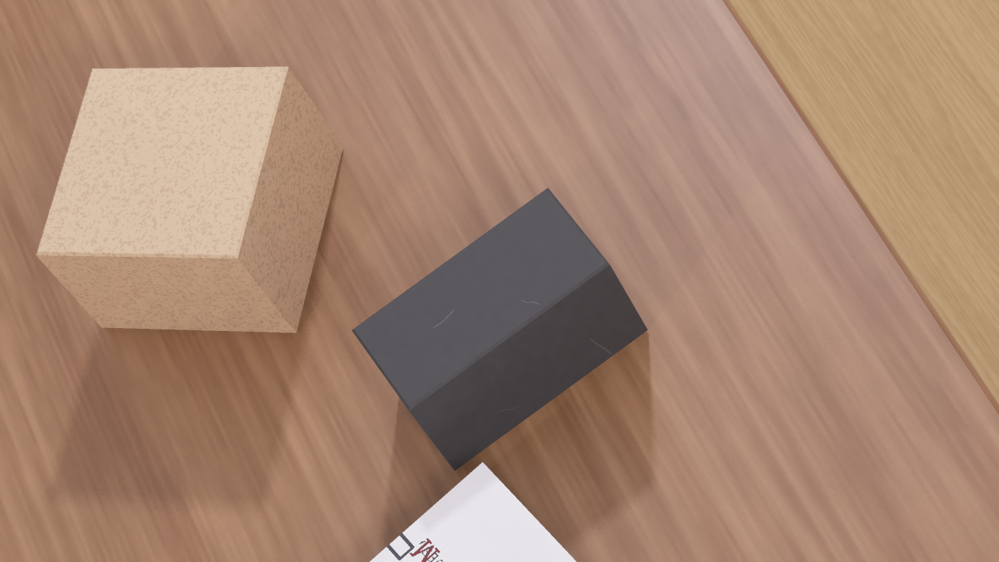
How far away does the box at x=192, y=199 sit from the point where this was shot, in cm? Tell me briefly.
The box at x=192, y=199 appears at a camera distance of 92.2 cm.
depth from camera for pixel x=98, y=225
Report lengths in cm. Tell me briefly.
Pixel x=98, y=225 is at a depth of 92.9 cm.
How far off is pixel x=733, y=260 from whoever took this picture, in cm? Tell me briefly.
Pixel x=733, y=260 has a depth from the camera of 90.8 cm.
